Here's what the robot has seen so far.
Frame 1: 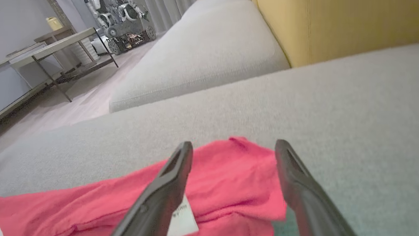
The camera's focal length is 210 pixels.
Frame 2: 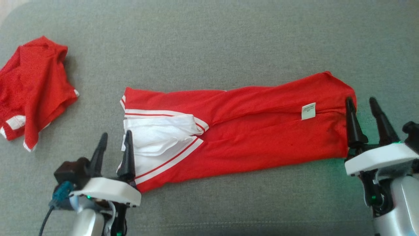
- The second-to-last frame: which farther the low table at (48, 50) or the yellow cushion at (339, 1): the low table
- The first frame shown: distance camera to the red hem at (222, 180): 7 inches
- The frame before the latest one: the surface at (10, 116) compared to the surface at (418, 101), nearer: the surface at (418, 101)
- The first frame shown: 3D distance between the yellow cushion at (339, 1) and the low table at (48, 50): 88 inches
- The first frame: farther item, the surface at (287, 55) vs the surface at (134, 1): the surface at (134, 1)
